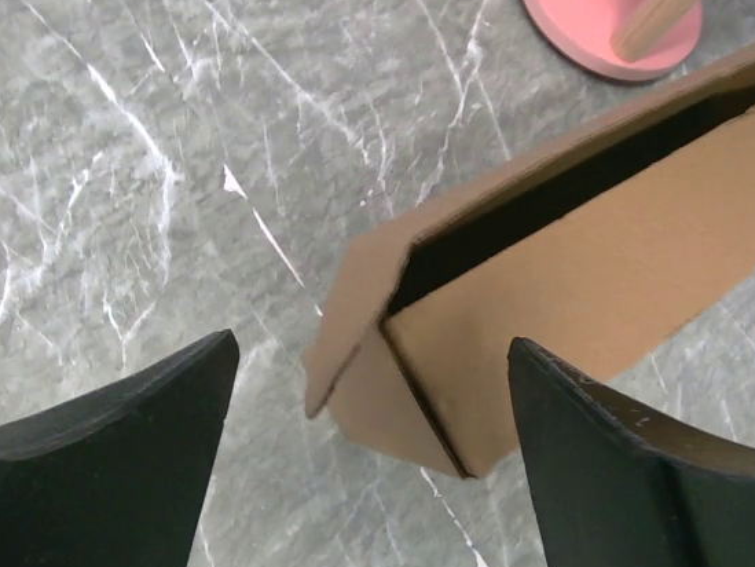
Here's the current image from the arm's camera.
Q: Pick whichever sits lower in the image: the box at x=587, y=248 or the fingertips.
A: The fingertips
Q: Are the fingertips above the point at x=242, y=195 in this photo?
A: No
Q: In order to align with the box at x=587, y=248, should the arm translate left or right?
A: Right
